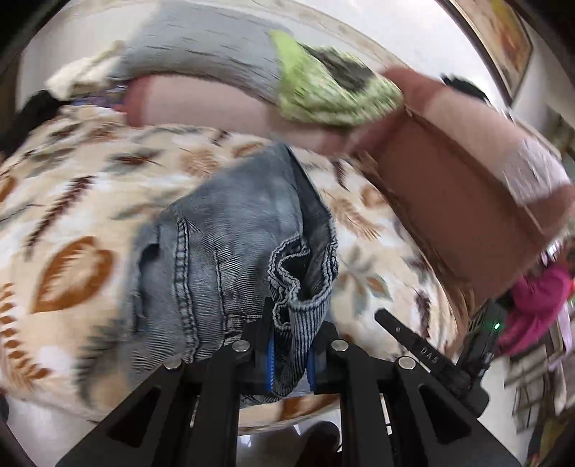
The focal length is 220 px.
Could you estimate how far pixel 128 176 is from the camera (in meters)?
0.34

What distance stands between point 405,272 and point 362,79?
638 millimetres

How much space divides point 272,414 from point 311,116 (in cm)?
72.6

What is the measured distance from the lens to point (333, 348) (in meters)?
0.08

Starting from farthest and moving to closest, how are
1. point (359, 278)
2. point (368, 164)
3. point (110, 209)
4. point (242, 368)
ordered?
point (368, 164), point (359, 278), point (110, 209), point (242, 368)

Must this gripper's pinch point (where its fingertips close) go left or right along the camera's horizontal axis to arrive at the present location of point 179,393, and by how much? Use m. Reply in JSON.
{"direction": "left", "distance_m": 0.035}

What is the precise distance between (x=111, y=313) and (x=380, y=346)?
0.38m

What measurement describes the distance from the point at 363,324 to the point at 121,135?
72.9 cm

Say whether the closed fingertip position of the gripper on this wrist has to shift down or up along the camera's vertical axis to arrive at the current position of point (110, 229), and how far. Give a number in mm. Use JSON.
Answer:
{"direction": "up", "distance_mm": 62}

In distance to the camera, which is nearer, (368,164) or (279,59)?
(279,59)

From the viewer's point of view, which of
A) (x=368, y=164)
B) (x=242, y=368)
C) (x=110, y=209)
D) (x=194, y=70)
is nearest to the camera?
(x=242, y=368)

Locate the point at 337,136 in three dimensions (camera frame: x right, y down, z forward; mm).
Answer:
(195, -421, 743)

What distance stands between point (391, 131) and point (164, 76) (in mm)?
853

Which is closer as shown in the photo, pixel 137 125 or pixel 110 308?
pixel 110 308

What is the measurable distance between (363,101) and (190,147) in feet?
1.86

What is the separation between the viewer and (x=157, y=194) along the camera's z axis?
0.34m

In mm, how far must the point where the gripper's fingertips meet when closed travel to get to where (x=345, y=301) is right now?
236

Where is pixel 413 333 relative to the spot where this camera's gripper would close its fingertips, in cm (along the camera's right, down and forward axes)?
(13.0, 5.3, 5.5)

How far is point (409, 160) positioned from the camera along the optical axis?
0.67 metres

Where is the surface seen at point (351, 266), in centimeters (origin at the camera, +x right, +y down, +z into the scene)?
(12.2, 3.6, 40.0)

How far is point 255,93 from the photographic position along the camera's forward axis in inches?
22.14

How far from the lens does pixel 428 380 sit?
53mm

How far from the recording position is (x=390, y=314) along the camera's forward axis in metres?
0.24

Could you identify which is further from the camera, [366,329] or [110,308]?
[366,329]

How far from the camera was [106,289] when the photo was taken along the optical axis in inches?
7.98

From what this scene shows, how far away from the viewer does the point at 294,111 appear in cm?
57.4

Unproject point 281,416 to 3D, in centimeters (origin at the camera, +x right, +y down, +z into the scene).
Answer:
(-0.6, 21.2, 21.8)
